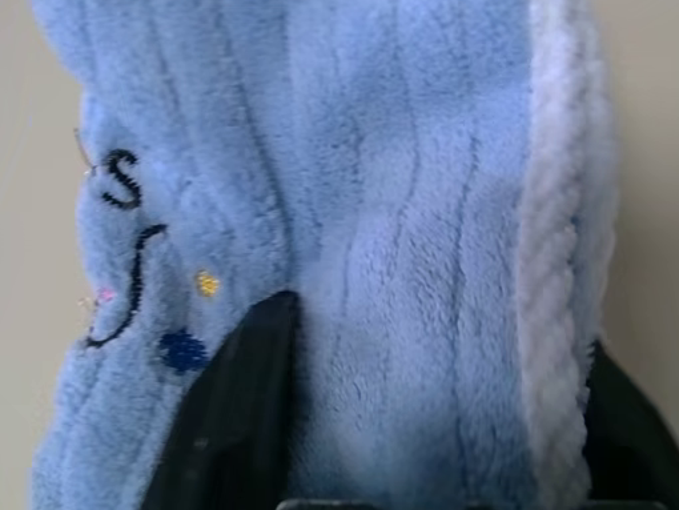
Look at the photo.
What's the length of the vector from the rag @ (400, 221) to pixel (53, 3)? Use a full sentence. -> The real-world distance between the rag @ (400, 221) and pixel (53, 3) is approximately 8.6 cm.
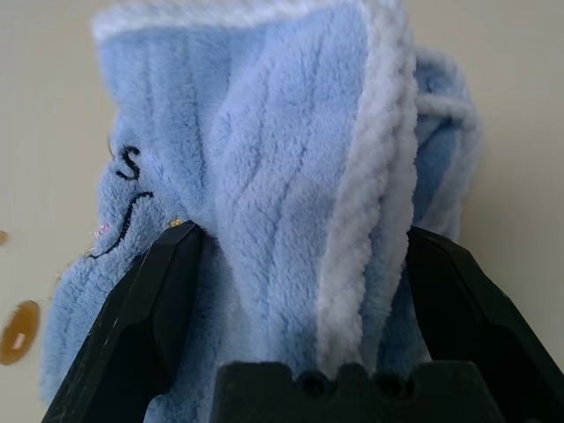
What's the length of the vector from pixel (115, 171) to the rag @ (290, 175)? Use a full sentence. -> The real-world distance between pixel (115, 171) and the rag @ (290, 175) is approximately 6.3 cm.
